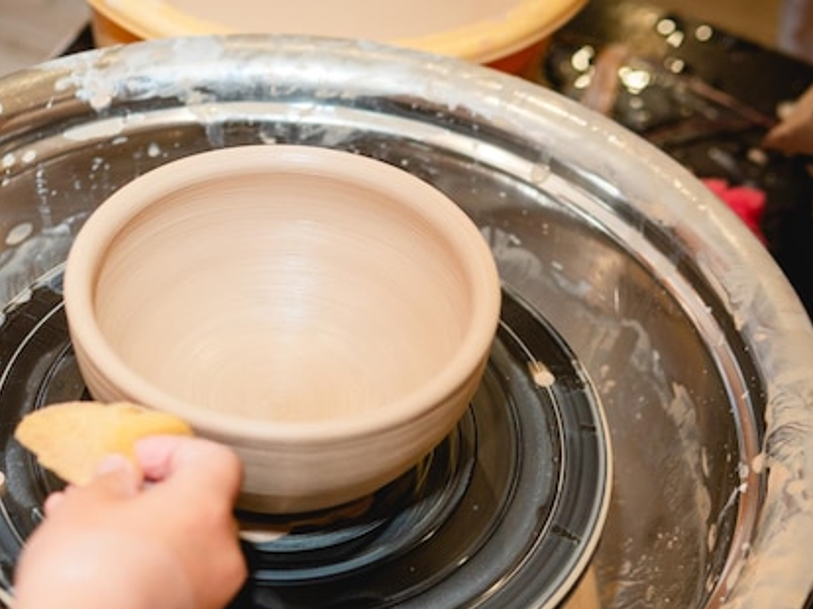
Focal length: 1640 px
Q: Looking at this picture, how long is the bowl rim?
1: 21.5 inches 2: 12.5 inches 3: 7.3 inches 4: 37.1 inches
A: 3: 7.3 inches
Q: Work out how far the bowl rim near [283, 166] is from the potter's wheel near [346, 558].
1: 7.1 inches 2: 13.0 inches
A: 1: 7.1 inches
